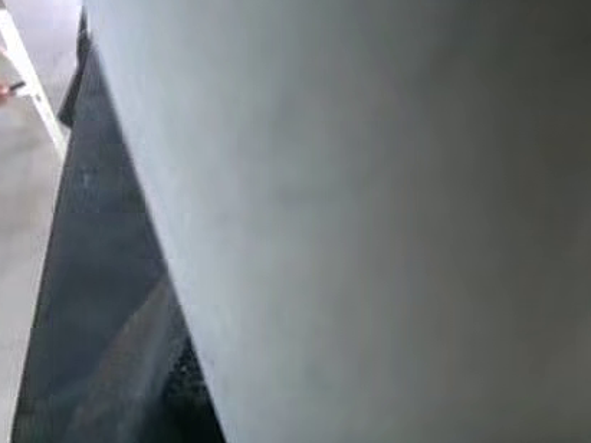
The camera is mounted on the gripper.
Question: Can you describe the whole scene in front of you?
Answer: Most of my view is blocked by a smooth, out-of-focus grey surface that gets darker toward the right. To its left is a dark wedge-shaped area with faint reflections, and beyond that is a pale background. A white slanted bar and a small bit of something pinkish can be seen near the upper left corner.

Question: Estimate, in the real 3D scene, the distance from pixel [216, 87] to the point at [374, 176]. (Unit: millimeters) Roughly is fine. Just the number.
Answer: 16

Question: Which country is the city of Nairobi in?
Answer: Kenya

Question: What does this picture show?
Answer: A blurry, plain grey surface fills most of the view, with a dark, glossy-looking strip beside it and a pale area at the left edge.

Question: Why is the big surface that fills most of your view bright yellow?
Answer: It isn't yellow; it's grey.

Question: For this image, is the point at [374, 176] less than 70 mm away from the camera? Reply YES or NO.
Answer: YES

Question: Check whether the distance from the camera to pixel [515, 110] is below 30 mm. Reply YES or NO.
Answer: NO

